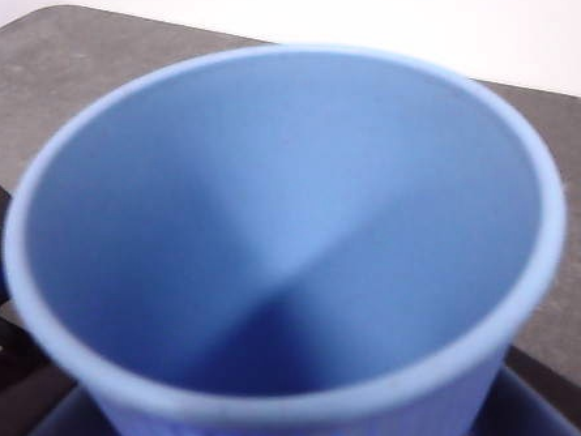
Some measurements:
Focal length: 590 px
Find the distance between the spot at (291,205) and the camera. 128 mm
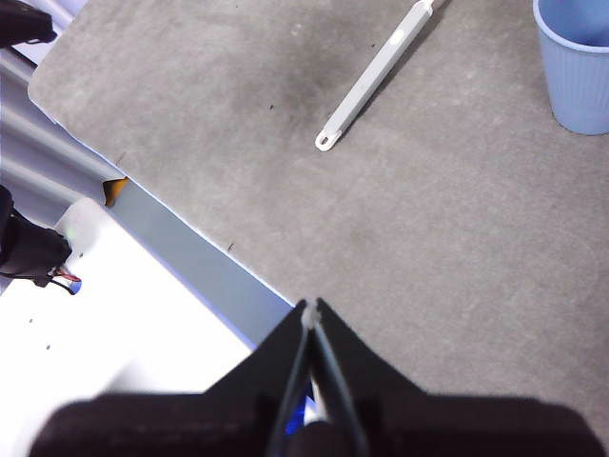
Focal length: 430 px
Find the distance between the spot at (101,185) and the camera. 1509 mm
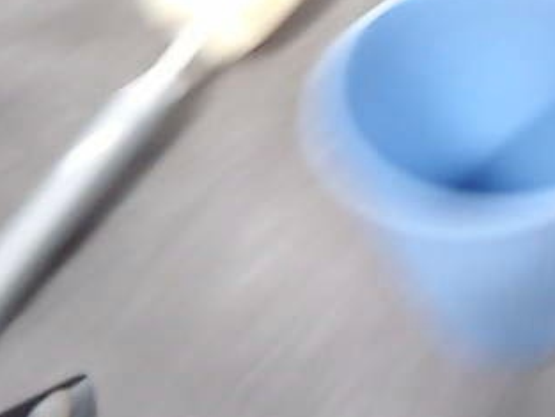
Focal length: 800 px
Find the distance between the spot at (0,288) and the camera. 308 mm
